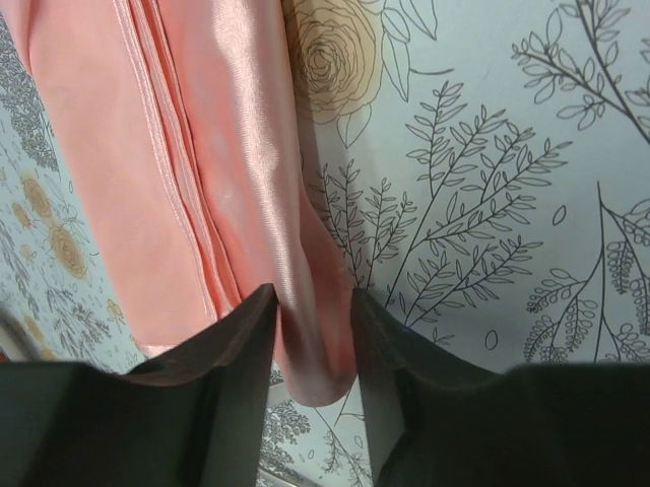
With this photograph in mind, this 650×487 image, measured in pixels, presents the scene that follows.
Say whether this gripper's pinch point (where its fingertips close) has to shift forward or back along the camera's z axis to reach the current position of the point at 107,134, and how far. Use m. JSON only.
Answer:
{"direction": "forward", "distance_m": 0.030}

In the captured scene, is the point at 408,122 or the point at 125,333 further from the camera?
the point at 125,333

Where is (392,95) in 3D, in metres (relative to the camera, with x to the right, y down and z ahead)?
(0.022, -0.045, 0.118)

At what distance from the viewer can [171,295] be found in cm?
19.8

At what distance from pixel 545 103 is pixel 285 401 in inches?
6.82

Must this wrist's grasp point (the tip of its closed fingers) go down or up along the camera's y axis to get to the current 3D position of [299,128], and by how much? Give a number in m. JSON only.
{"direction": "up", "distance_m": 0.059}

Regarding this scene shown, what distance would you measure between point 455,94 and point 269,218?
65 millimetres

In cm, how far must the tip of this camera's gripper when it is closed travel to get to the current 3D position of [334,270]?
1.2

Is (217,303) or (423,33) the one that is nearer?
(423,33)

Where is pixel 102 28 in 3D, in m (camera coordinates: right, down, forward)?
(-0.086, -0.088, 0.158)

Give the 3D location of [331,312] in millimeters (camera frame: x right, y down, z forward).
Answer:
(5, 25, 148)

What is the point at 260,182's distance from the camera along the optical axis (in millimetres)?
122

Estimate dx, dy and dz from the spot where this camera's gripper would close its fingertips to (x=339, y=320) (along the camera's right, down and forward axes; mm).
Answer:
(10, 10, 1)

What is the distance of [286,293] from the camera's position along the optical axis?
13.2cm

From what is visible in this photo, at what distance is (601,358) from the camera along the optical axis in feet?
0.378

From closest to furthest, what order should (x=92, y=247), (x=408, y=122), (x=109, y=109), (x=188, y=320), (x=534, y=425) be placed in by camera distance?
1. (x=534, y=425)
2. (x=408, y=122)
3. (x=109, y=109)
4. (x=188, y=320)
5. (x=92, y=247)

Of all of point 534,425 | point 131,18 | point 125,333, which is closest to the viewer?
point 534,425

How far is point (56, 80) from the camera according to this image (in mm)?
183

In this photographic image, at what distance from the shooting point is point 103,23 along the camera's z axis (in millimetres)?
157

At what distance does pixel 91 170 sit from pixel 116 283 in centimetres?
6.4

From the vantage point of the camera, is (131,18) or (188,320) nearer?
(131,18)

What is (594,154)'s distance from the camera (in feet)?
0.320

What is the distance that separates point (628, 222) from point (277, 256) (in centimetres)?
9.6

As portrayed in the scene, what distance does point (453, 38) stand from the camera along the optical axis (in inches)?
4.08

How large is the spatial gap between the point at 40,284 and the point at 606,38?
383mm

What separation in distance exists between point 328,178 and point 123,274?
13.7 centimetres

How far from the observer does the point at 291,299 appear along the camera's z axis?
0.435ft
